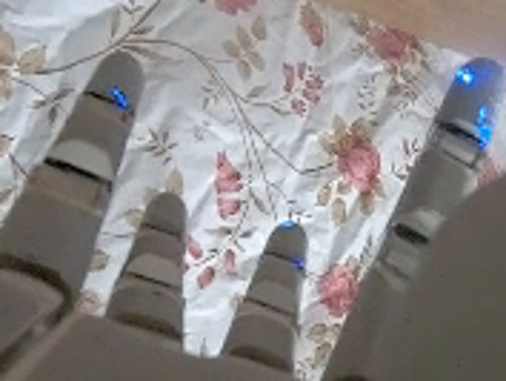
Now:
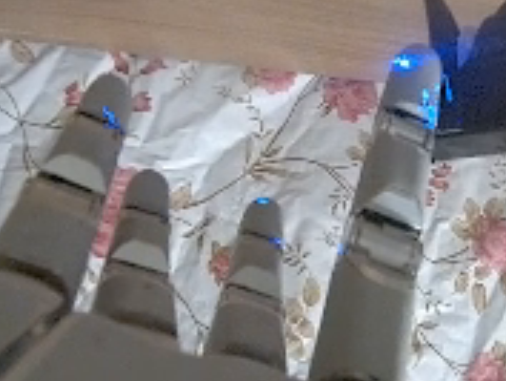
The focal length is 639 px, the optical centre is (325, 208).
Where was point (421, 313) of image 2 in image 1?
[282, 221]
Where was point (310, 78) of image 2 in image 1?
out of view
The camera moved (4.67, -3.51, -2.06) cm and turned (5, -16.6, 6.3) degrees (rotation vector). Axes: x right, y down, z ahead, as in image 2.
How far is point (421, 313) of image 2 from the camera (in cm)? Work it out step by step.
Match in image 1: (282, 221)
Lens distortion: small, but non-square pixels can throw off triangulation
Estimated depth ≈ 61.9 cm
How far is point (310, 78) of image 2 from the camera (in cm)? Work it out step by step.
Match in image 1: out of view, so can't triangulate
Estimated depth ≈ 65.9 cm
